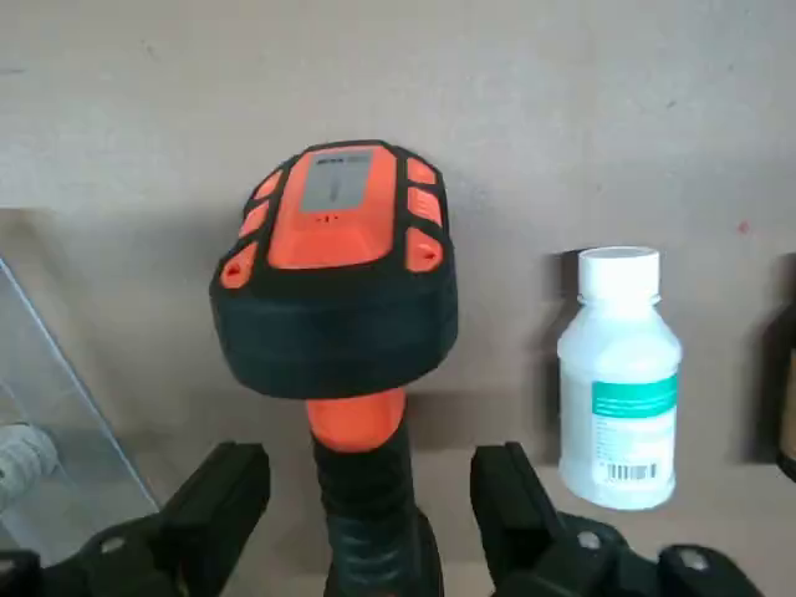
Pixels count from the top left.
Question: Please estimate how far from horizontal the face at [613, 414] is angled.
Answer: around 24 deg

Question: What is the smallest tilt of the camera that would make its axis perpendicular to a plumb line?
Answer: around 76 deg

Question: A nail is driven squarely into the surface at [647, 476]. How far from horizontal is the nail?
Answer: around 86 deg

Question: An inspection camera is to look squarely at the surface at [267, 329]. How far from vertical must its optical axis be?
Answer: around 17 deg

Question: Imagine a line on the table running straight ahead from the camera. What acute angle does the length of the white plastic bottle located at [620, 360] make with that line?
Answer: around 5 deg

